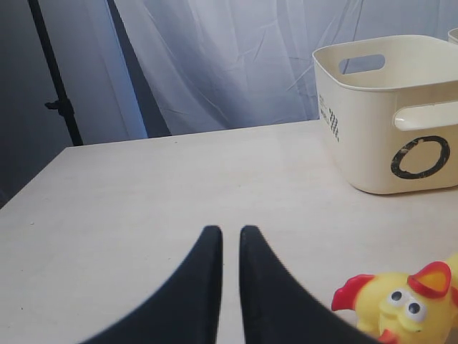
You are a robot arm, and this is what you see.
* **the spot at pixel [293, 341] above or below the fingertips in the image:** Below.
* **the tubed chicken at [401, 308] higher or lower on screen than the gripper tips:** Lower.
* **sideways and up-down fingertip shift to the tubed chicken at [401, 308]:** Right by 11.2 cm, down by 10.3 cm.
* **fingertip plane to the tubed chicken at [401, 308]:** 8.2 cm.
